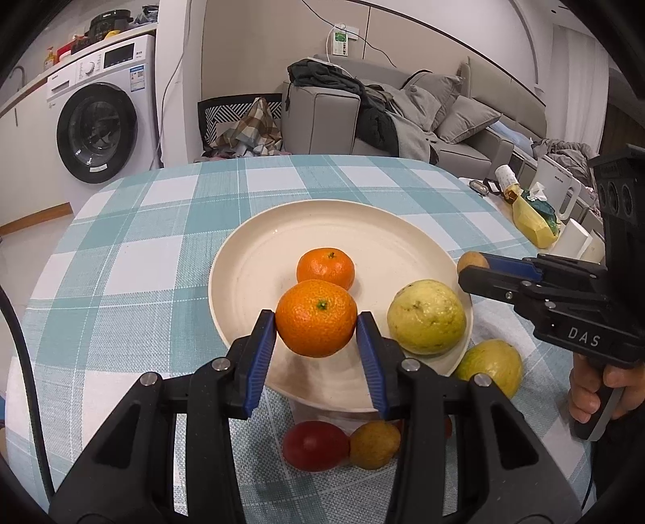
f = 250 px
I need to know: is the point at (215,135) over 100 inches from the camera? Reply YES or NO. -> NO
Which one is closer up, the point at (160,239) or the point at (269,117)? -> the point at (160,239)
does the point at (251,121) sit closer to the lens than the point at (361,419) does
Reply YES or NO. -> NO
